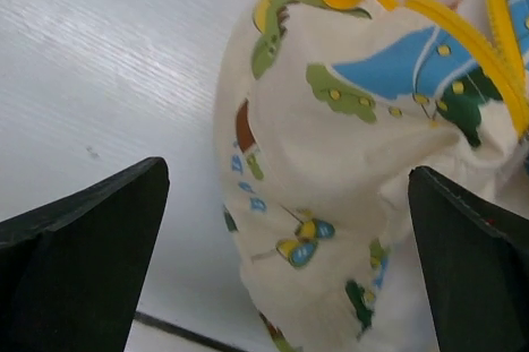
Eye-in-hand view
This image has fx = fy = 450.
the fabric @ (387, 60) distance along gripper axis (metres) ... 0.056
